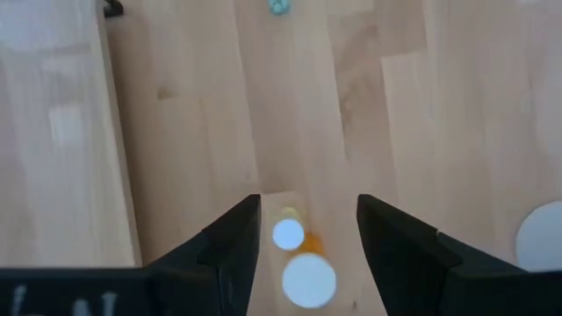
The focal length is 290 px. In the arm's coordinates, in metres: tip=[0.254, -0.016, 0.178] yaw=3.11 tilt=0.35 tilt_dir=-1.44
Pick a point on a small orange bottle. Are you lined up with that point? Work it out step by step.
Small orange bottle: at (309, 279)
Going straight down, the gripper lands at: (300, 172)
Offset right in the image ≈ 0.008 m
Offset up in the image ≈ -0.086 m
Image right, in the arm's axes = (cos(yaw), sin(yaw)) = (cos(3.11), sin(3.11)) = (-1.000, 0.032)
Image up, in the arm's axes = (-sin(yaw), cos(yaw)) = (-0.032, -1.000)
Move = offset right · image right + offset up · image up = 0.008 · (-1.000, 0.032) + (-0.086) · (-0.032, -1.000) = (-0.005, 0.086) m
Goal = tip + move = (0.254, -0.016) + (-0.005, 0.086) = (0.249, 0.070) m
Length of the move = √((-0.005)² + 0.086²) = 0.086 m
Lined up (within 0.02 m)? 0.086 ≥ 0.02, so no
